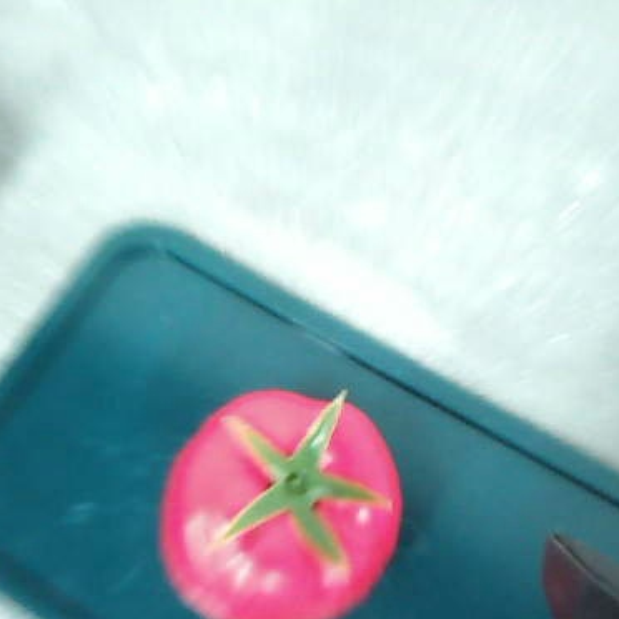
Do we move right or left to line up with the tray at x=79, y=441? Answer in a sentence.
Compared with the jaws, the tray at x=79, y=441 is off to the left.
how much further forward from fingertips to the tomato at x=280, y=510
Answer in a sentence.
The forward offset of the tomato at x=280, y=510 from the gripper's fingertips along the gripper's axis is 8.9 centimeters.
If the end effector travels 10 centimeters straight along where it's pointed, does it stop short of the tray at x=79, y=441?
Yep
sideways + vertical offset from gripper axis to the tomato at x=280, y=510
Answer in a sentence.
Aligning the claw with the tomato at x=280, y=510 in the tool frame takes 0.3 centimeters right and 4.4 centimeters down.
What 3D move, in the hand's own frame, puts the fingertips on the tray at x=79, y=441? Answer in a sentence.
The fingertips will meet the tray at x=79, y=441 after a gripper-frame move of 7.5 centimeters left, 5.9 centimeters down and 16.7 centimeters forward.
